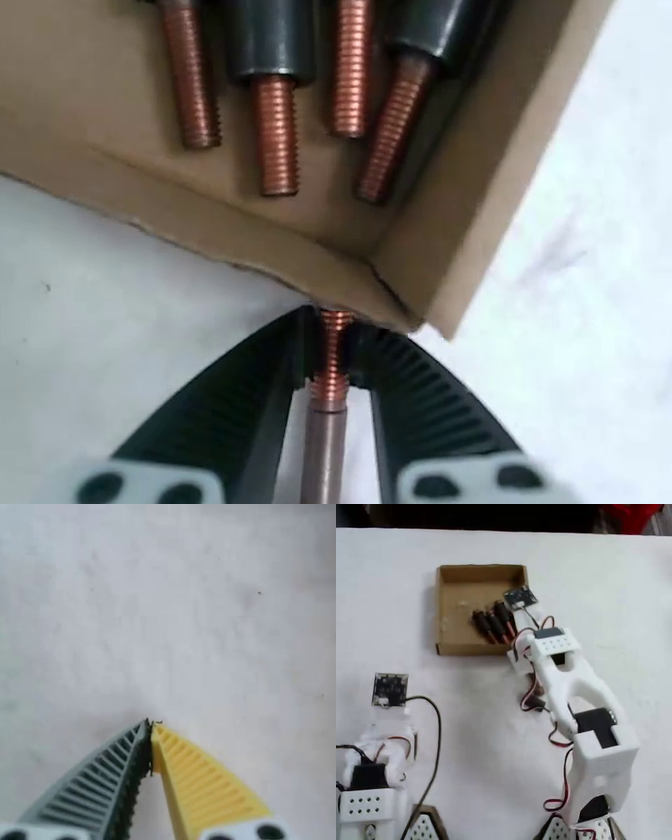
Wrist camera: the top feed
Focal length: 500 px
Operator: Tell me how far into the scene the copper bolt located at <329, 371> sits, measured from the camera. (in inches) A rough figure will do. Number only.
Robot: 5
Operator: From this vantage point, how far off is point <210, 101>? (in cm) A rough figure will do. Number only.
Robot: 11
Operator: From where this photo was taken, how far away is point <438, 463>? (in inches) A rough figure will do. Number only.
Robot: 3
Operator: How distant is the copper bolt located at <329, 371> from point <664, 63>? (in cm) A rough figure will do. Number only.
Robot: 11
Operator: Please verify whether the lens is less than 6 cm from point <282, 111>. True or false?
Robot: false
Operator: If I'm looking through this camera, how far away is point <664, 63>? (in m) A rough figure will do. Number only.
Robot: 0.12
